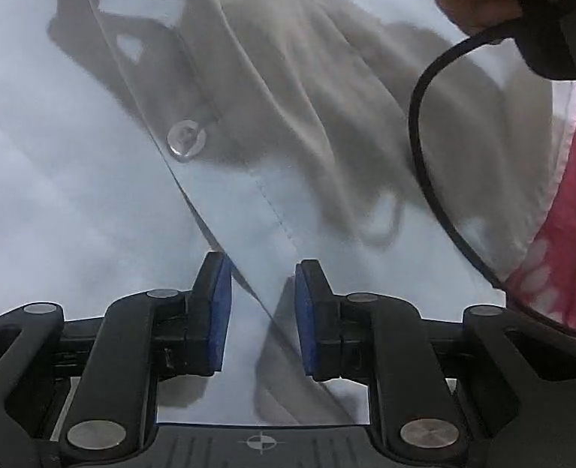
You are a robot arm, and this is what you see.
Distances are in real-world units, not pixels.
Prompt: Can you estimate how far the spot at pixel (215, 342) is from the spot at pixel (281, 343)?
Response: About 0.052 metres

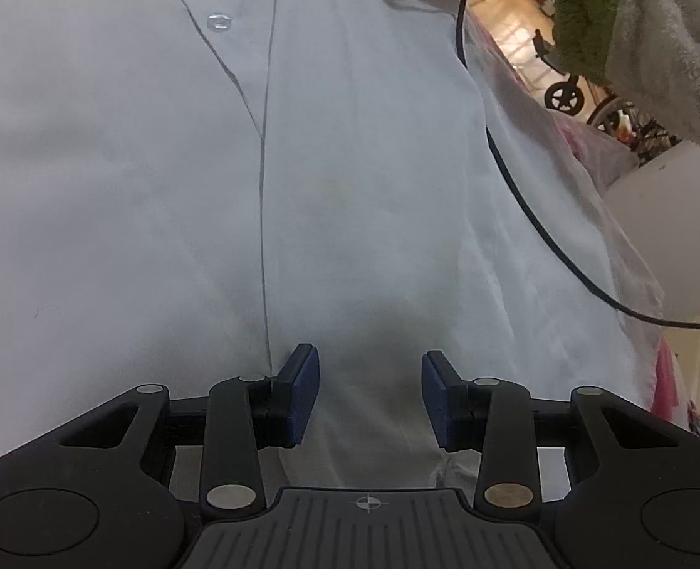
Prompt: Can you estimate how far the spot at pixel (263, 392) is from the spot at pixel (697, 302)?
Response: About 1.178 metres

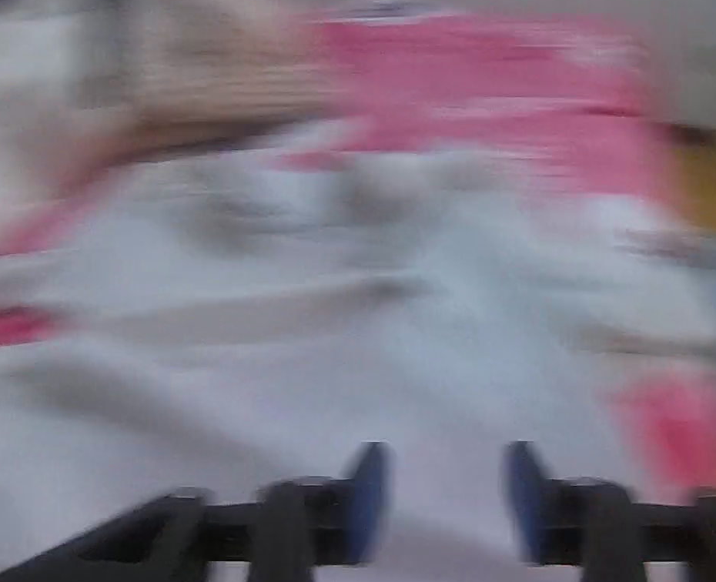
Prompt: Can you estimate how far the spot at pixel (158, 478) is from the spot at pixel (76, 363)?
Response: About 0.116 metres

